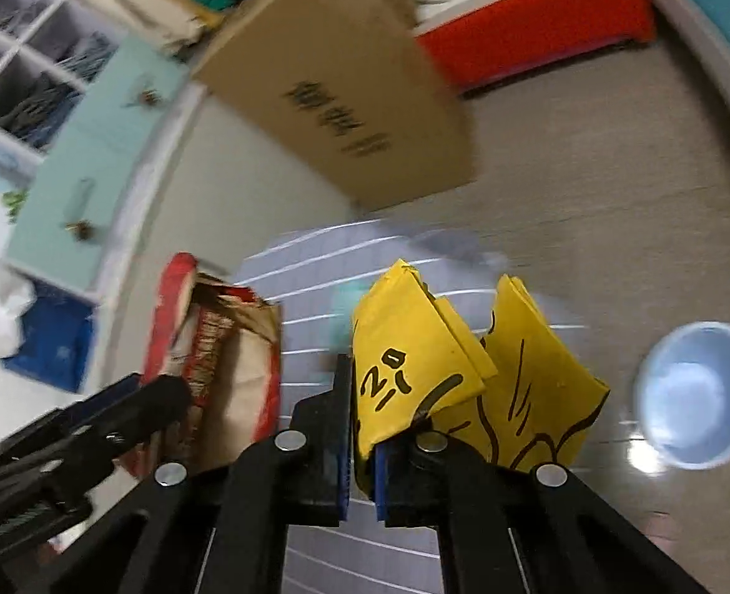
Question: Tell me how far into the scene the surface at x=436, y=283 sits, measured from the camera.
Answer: 30.9 centimeters

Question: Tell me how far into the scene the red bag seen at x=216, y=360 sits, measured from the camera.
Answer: 16.2 centimeters

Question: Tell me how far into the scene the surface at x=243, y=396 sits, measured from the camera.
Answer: 16.5 centimeters

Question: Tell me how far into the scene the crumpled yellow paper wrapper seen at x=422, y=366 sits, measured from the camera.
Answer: 9.3 centimeters

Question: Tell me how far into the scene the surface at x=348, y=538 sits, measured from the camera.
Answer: 27.8 centimeters

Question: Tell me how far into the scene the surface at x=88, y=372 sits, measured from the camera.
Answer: 72.9 centimeters

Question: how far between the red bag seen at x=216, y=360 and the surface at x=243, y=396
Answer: 2.0 centimeters

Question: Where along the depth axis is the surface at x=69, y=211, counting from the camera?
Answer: 69.5 centimeters

